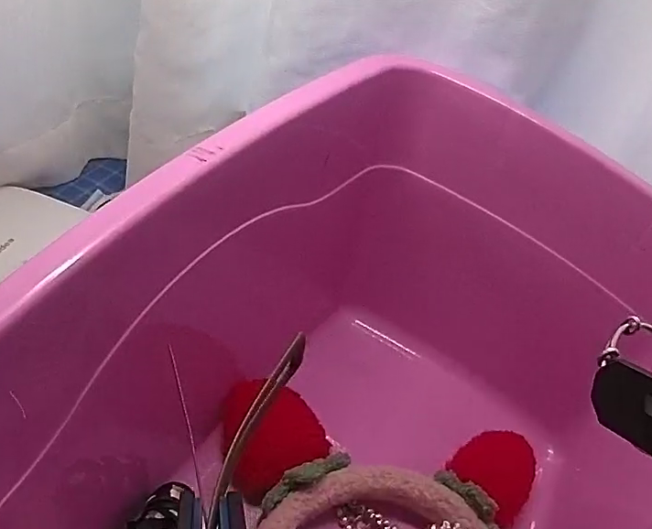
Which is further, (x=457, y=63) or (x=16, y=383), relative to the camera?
(x=457, y=63)

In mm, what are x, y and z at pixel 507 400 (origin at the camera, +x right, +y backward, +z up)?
(129, -369, -88)

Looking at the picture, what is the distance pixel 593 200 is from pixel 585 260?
0.036 m

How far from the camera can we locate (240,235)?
23.1 cm

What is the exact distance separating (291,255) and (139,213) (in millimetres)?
130

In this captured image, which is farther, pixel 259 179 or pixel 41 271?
pixel 259 179

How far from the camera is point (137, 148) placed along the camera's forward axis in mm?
397

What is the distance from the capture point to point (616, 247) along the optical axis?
0.287 m

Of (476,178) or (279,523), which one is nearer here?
(279,523)

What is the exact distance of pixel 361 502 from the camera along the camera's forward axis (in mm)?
289

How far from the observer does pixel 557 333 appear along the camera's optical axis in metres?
0.330

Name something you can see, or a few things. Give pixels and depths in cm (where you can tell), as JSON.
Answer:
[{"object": "fuzzy pink headband", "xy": [391, 497], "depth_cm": 28.7}, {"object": "thin dark hair clip", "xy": [251, 421]}, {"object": "silver bangle", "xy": [651, 350]}]

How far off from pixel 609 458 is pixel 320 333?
20.7 cm

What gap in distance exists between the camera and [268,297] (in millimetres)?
288

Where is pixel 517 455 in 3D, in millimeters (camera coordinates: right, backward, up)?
(120, -312, -108)

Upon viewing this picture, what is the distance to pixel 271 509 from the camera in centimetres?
26.3

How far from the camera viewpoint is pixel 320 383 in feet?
1.160

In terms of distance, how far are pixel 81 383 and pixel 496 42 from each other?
258mm
